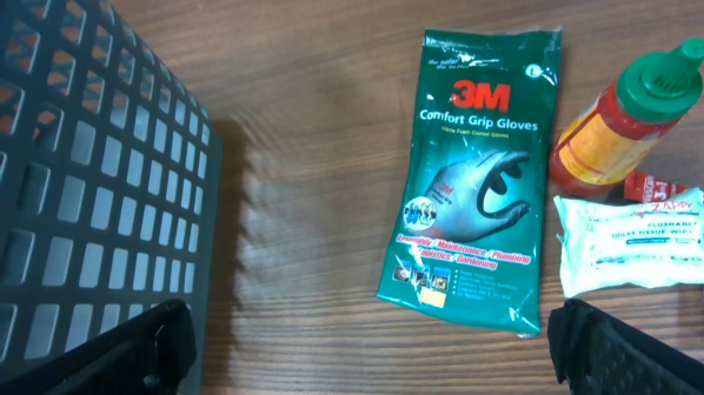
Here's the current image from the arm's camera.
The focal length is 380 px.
Suppose the white packet at (650, 246) gets nudged to the right in the picture; would it end up more centred?

no

With the origin at the white packet at (650, 246) and x increasing to the left in the image, is the green glove packet at (464, 247)'s x coordinate positive or negative?

positive

Tap the green glove packet at (464, 247) on its left side, camera view. Does the green glove packet at (464, 247) end up closer or farther, relative to the green ribbed lid?

closer

With pixel columns counted from the left edge, is the centre column minus the green ribbed lid's column positive or negative?

negative

First claim: the green ribbed lid is not nearer the camera than the green glove packet at (464, 247). Second claim: the green glove packet at (464, 247) is not nearer the camera than the green ribbed lid. Which is accurate, the second claim or the first claim?

the second claim

For a loop over y counting down from height-1 in top-left-origin pixel coordinates, which is reached first, the bottle at (605, 142) or the green glove packet at (464, 247)?

the green glove packet

